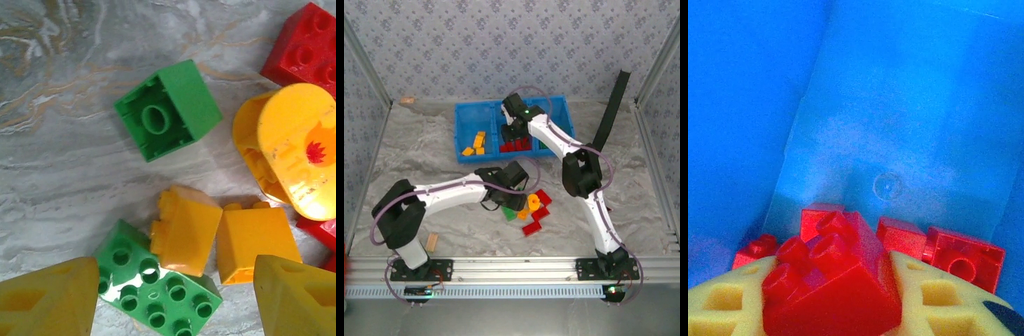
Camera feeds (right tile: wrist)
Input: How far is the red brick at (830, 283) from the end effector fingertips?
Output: 25 mm
